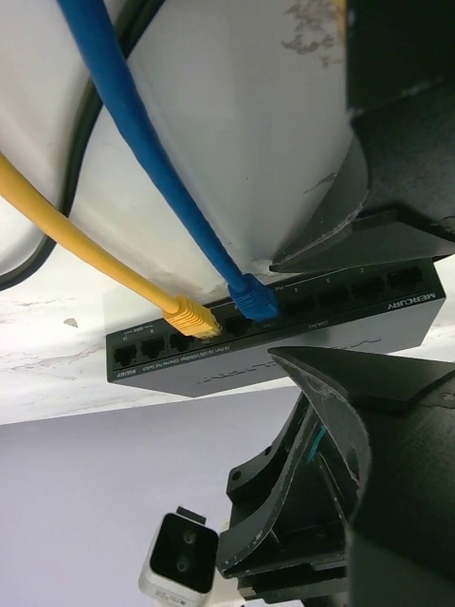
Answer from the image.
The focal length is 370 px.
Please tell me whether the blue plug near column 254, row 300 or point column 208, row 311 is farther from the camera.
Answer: Point column 208, row 311.
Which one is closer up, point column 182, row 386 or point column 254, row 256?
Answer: Point column 254, row 256.
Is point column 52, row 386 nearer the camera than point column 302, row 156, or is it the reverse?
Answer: Point column 302, row 156.
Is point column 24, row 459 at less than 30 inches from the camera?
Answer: Yep.
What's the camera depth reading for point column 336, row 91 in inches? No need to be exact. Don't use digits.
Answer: Three inches.
